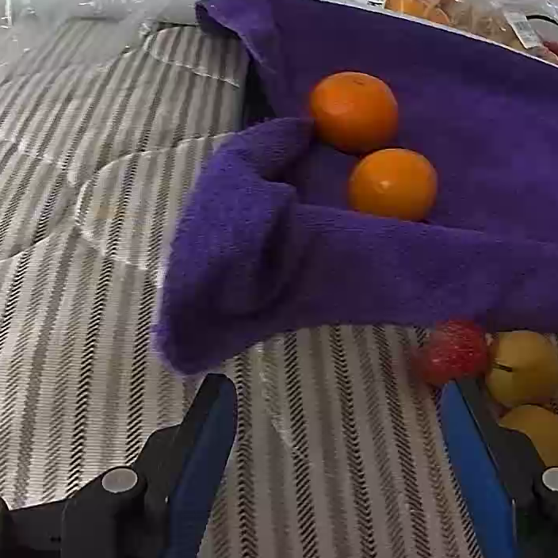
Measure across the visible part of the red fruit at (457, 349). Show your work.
Physical size ≈ 2.6 cm
Endpoints: (412, 365), (489, 339)
Size in the image = sqrt((489 - 412)^2 + (365 - 339)^2) = 81 px
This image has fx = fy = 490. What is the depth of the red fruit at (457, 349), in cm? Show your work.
Depth = focal length * physical size / size in the image = 490 * 2.6 / 81 = 15.7 cm
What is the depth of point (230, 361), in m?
0.14
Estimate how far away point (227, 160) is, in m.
0.14
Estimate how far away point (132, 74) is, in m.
0.24
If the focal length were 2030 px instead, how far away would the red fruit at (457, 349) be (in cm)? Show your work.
Depth = focal length * physical size / size in the image = 2030 * 2.6 / 81 = 65.2 cm
